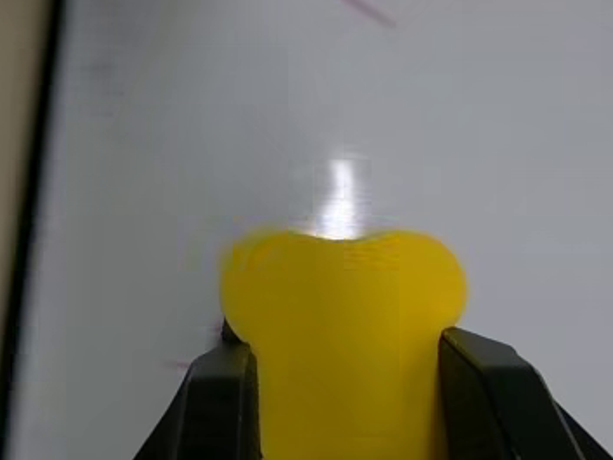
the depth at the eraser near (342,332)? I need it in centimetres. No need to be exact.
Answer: Roughly 10 cm.
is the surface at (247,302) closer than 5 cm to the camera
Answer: No.
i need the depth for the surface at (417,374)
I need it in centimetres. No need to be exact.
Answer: Roughly 9 cm.
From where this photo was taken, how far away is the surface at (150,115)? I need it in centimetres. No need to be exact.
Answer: Roughly 13 cm.
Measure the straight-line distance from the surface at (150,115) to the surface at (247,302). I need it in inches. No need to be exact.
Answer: Roughly 2 in.
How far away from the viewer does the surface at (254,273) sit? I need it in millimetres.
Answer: Roughly 101 mm.
